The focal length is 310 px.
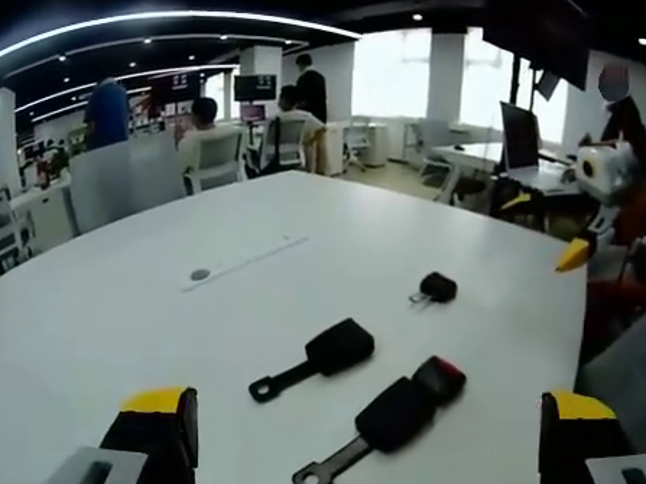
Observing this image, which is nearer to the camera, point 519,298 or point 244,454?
point 244,454

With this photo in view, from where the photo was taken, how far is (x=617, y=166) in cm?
22.9

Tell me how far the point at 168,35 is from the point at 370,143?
4.054m

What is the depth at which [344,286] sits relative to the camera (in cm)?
49.2

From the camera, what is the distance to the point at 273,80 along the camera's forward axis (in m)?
3.851

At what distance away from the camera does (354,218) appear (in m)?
0.760

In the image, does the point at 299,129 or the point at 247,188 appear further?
the point at 299,129

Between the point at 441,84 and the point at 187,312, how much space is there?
4.904m

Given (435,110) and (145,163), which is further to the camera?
(435,110)

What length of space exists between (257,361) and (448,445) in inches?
9.31

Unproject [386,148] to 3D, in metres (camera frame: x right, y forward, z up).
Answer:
(1.043, 4.904, 1.590)

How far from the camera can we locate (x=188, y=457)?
0.218 ft

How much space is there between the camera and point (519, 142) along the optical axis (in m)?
0.812

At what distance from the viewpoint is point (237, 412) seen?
0.281 m

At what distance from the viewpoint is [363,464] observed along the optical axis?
0.731ft

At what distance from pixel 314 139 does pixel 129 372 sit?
10.365 ft

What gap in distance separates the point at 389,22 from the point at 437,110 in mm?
1843

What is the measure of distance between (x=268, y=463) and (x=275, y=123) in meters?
2.879

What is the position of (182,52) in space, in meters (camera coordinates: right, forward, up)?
(-3.073, 5.020, 3.898)

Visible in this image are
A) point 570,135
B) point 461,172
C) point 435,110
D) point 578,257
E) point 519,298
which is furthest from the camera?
point 435,110

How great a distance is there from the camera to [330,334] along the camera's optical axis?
0.351 m

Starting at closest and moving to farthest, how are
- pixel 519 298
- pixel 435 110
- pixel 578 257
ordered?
pixel 578 257 < pixel 519 298 < pixel 435 110

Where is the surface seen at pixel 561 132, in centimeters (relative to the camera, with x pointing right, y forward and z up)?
(309.9, 295.2, 150.9)
